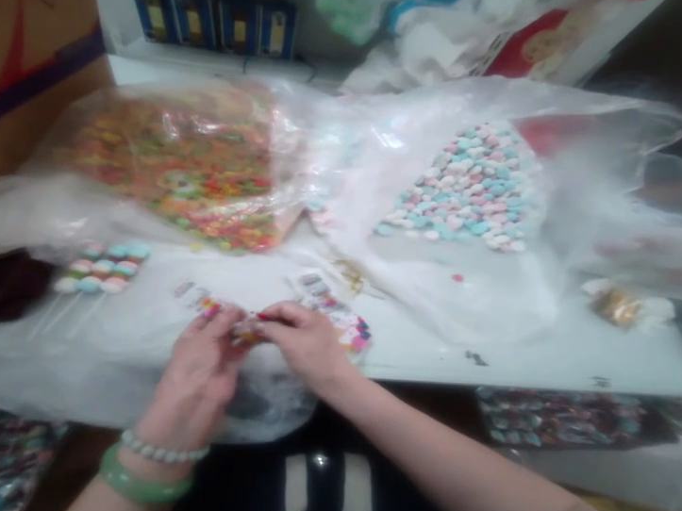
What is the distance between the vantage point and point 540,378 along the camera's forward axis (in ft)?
1.663

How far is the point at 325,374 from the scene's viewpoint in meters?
0.279

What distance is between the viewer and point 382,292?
513mm

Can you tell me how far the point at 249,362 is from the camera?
0.368m

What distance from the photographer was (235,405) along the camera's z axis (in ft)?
1.029

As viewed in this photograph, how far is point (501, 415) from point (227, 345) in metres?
0.636

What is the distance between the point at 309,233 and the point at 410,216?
23.0 centimetres

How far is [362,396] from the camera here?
0.281 metres

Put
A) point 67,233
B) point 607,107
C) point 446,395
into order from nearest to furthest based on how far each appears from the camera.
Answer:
point 67,233 → point 607,107 → point 446,395

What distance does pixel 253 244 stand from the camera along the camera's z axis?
0.488m

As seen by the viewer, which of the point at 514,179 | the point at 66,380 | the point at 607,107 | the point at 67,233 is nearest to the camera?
the point at 66,380

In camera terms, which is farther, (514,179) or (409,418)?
(514,179)

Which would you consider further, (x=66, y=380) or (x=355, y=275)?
(x=355, y=275)

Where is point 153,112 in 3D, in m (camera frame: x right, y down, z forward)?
(-0.371, -0.377, 0.525)

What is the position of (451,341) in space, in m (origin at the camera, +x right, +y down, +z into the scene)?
(0.160, 0.170, 0.495)

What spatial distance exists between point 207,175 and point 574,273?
2.444 feet

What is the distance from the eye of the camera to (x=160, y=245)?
0.455 metres

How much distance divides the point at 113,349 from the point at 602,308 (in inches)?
30.37

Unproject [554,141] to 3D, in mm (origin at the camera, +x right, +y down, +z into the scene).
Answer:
(439, -317, 687)

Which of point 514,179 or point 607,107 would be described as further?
point 514,179

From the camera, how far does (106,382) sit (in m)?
0.274

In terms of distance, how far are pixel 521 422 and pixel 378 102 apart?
0.913m

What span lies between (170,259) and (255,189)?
0.806 ft
